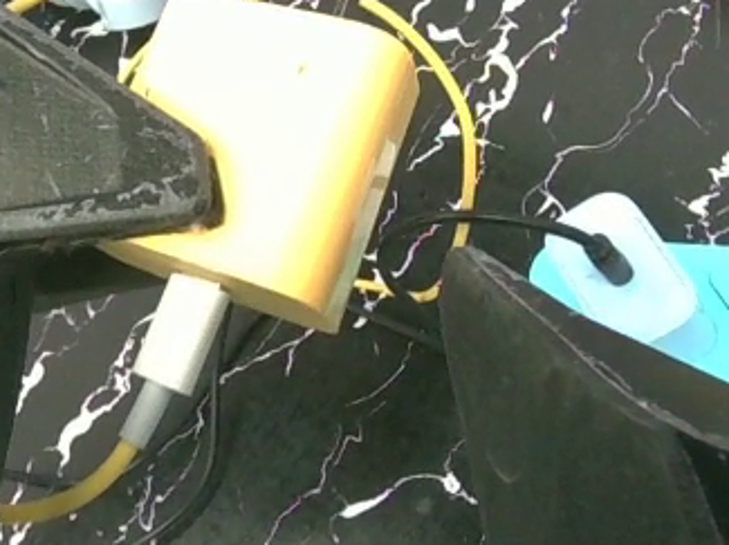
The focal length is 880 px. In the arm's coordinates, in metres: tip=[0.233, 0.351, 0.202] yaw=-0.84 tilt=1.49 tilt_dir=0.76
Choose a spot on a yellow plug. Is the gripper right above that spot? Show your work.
Yellow plug: at (297, 99)
Spot straight below the gripper: (233, 269)
Offset right in the image ≈ 0.021 m
Offset up in the image ≈ 0.008 m
Image right, in the arm's axes = (cos(yaw), sin(yaw)) = (cos(-0.84), sin(-0.84)) = (0.667, -0.745)
Image up, in the arm's axes = (-sin(yaw), cos(yaw)) = (0.745, 0.667)
Move = offset right × image right + offset up × image up = 0.021 × (0.667, -0.745) + 0.008 × (0.745, 0.667) = (0.020, -0.010) m
Target = tip + move = (0.233, 0.351) + (0.020, -0.010) = (0.253, 0.341) m
Length of the move = √(0.020² + (-0.010)²) = 0.022 m
Lined up (within 0.02 m)? 0.022 ≥ 0.02, so no
